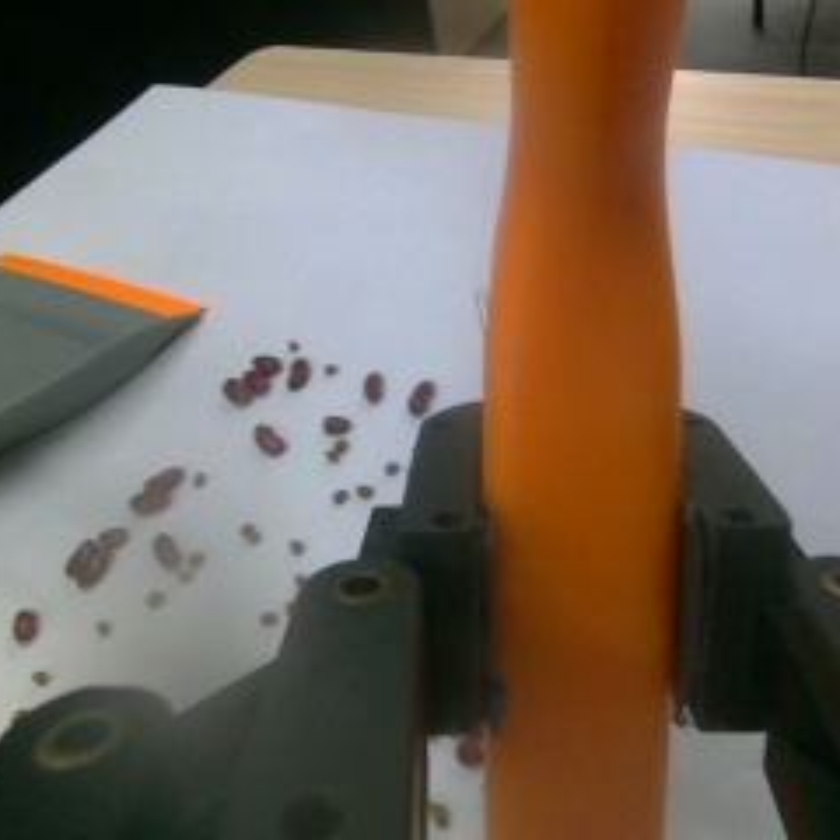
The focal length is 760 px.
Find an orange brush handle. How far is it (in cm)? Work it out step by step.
Location: (582, 320)
Opposite edges: (484, 419), (677, 420)
Apparent span = sqrt((677 - 484)**2 + (420 - 419)**2) = 193 px
Physical span ~ 2.1 cm
Distance from the camera = focal length * physical span / apparent span = 760 * 2.1 / 193 = 8.3 cm
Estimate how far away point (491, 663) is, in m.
0.084
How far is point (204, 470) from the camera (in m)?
0.301
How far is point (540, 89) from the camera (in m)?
0.079
